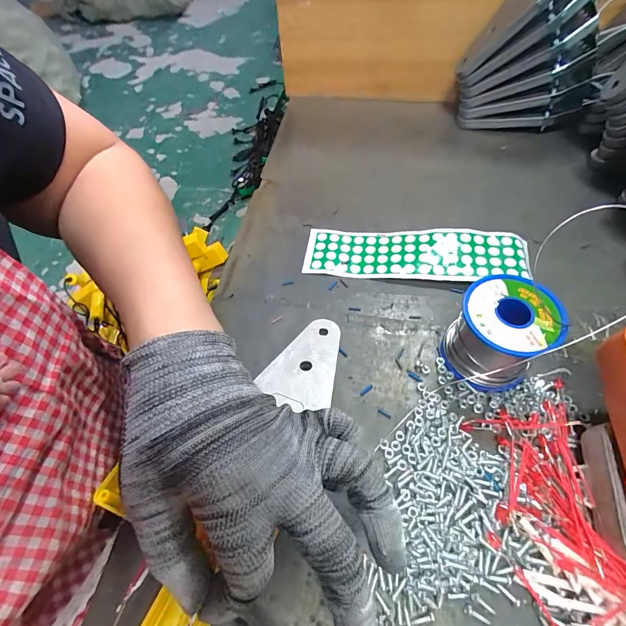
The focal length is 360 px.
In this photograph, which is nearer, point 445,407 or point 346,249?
point 445,407

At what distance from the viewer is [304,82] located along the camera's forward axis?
58.5 cm

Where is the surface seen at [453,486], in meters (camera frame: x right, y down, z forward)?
(0.095, 0.116, 0.240)

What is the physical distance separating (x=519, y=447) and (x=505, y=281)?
0.387 feet

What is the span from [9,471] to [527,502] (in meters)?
0.30

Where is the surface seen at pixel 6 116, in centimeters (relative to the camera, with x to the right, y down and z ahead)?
(-18.0, -11.5, 21.0)

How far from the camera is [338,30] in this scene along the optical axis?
1.544ft

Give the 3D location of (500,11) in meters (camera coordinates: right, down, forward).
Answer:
(0.222, -0.356, 0.422)

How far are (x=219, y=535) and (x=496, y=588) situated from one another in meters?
0.18

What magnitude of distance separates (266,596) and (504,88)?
57.4 cm

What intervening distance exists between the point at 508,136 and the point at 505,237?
21.8cm

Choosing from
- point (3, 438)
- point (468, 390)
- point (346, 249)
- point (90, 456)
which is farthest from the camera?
point (346, 249)

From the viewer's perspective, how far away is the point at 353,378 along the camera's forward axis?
288 mm

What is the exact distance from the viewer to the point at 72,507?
0.702 feet

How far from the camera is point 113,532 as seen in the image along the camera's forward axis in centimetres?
27.1

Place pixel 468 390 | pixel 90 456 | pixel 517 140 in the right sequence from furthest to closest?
pixel 517 140 > pixel 468 390 > pixel 90 456

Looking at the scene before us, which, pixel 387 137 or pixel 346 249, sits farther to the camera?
pixel 387 137

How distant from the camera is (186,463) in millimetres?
147

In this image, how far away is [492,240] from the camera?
0.35 meters

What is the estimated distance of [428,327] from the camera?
314mm

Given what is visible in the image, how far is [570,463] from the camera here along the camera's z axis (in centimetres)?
23.8

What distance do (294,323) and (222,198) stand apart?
58.87 inches

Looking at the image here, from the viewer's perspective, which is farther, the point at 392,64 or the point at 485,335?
the point at 392,64
